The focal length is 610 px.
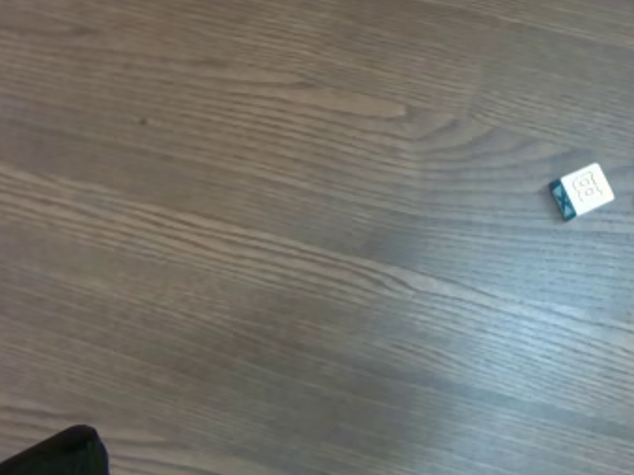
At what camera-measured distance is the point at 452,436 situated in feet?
1.38

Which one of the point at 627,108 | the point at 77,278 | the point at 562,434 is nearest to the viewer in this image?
the point at 562,434

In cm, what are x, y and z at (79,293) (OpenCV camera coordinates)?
(-17.2, 4.2, 47.9)

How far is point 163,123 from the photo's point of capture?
0.49 meters

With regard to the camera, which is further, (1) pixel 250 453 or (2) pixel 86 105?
(2) pixel 86 105

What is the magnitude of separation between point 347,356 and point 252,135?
18.3 centimetres

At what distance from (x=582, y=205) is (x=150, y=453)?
1.164 feet

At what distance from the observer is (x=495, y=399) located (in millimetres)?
420

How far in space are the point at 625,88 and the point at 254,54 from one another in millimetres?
290

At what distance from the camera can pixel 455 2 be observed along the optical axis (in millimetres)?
472

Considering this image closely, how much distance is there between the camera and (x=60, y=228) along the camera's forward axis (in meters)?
0.49

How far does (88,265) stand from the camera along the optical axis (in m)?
0.48

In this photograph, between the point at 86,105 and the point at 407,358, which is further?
the point at 86,105

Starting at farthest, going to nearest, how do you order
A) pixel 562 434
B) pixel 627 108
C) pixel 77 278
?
pixel 77 278
pixel 627 108
pixel 562 434

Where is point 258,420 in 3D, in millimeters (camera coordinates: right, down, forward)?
(-40, 131, 445)

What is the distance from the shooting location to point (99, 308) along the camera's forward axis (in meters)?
0.47

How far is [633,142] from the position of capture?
1.420ft

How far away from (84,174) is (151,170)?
5.1 cm

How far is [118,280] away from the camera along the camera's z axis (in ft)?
1.56

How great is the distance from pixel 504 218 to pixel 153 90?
11.31 inches

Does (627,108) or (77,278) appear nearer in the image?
(627,108)

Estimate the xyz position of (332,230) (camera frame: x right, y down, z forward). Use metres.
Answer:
(0.014, -0.005, 0.458)

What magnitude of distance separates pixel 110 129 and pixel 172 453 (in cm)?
24.8
